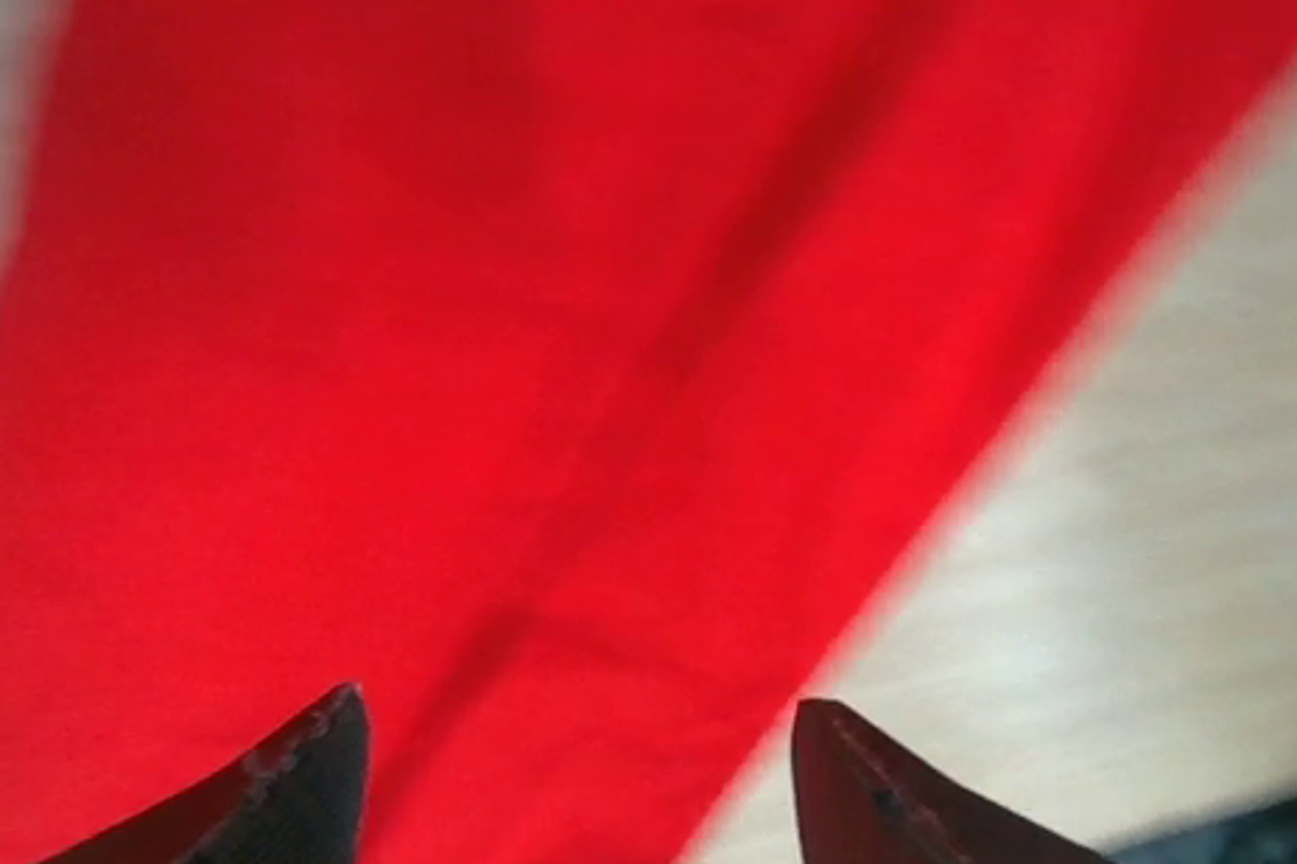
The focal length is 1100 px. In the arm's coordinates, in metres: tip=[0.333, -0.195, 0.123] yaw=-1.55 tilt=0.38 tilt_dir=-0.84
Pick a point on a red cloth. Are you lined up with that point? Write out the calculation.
Red cloth: at (518, 297)
Where the gripper would land: (442, 366)
Error right in the image ≈ 0.016 m
Error up in the image ≈ 0.014 m
Image right, in the arm's axes = (cos(yaw), sin(yaw)) = (cos(-1.55), sin(-1.55)) = (0.021, -1.000)
Image up, in the arm's axes = (-sin(yaw), cos(yaw)) = (1.000, 0.021)
Move = error right × image right + error up × image up = 0.016 × (0.021, -1.000) + 0.014 × (1.000, 0.021) = (0.014, -0.016) m
Goal = tip + move = (0.333, -0.195) + (0.014, -0.016) = (0.347, -0.211) m
Distance to move = √(0.014² + (-0.016)²) = 0.021 m
Lined up (within 0.02 m)? 0.021 ≥ 0.02, so no
